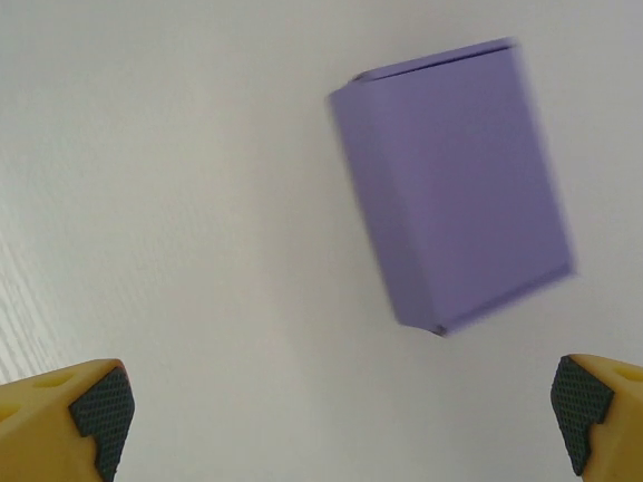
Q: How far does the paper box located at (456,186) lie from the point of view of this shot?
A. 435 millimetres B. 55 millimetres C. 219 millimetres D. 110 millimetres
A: C.
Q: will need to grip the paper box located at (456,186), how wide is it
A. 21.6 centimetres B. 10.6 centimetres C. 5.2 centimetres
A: B.
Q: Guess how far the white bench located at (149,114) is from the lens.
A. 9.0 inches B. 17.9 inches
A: A.
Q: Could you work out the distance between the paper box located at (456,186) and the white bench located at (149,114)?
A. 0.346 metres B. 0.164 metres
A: B.
